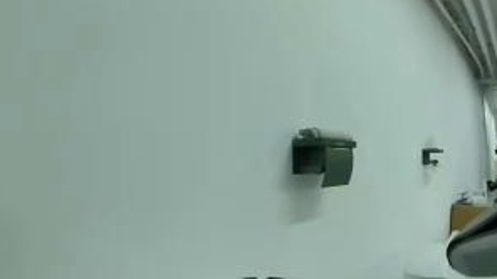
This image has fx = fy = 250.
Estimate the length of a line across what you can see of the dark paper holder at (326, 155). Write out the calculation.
Real size ≈ 17.7 cm
Edges: (291, 149), (351, 166)
Size in the image = sqrt((351 - 291)^2 + (166 - 149)^2) = 62 px
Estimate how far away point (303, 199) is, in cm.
72.5
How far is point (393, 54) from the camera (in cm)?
117.9
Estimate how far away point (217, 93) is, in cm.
56.1
